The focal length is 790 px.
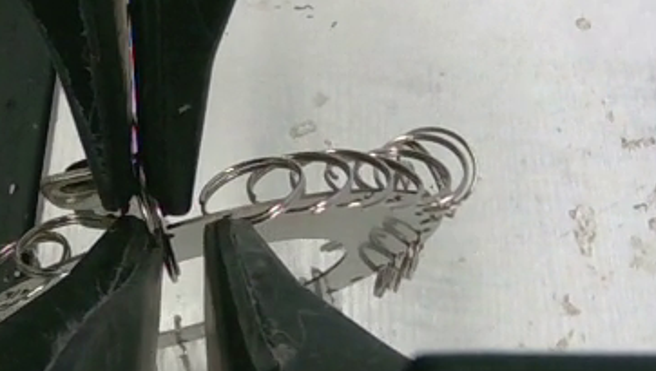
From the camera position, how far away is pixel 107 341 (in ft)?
0.284

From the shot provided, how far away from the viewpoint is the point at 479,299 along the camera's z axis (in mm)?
331

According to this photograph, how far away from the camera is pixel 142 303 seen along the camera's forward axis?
0.397 feet

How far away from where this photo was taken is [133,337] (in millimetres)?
106

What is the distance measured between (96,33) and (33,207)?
0.234 metres

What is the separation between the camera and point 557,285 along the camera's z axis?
339 millimetres

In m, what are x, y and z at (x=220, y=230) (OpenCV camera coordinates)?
(-0.019, 0.008, 0.133)

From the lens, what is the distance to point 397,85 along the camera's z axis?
36.1cm

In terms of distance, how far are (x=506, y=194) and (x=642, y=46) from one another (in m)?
0.105

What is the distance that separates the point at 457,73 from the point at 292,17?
0.258 ft

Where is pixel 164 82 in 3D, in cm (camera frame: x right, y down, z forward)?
(-2.3, -1.5, 10.9)

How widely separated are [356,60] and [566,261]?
12.2cm

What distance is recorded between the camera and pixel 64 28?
0.327 feet

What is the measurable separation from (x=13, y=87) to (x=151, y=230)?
230 mm

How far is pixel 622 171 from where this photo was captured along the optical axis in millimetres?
363

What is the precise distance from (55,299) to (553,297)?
0.272 m

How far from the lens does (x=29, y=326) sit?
8.7cm

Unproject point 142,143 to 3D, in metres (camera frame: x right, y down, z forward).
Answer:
(-0.030, -0.007, 0.123)
